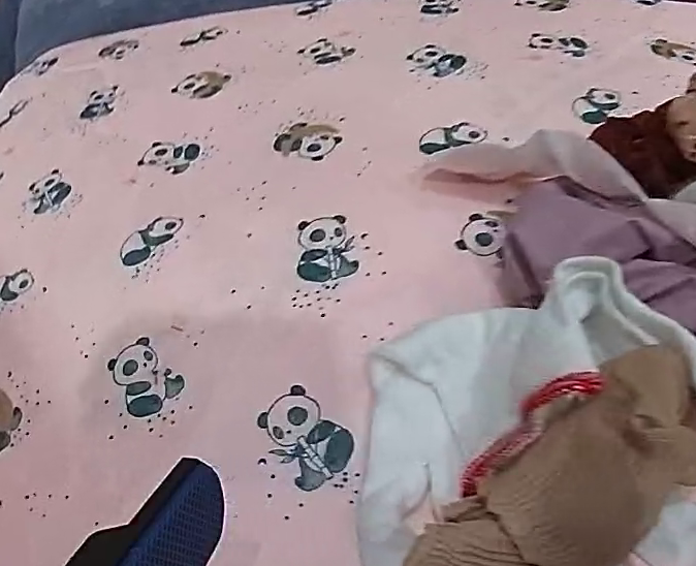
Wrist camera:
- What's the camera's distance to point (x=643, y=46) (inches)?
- About 12.9 in.
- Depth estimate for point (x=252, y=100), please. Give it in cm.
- About 33.8 cm.
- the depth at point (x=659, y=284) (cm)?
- About 18.9 cm.
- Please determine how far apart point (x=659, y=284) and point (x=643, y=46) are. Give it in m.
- About 0.212 m.
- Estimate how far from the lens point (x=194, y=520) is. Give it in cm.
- About 10.7 cm.
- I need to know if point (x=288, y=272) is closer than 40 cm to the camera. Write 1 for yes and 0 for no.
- 1
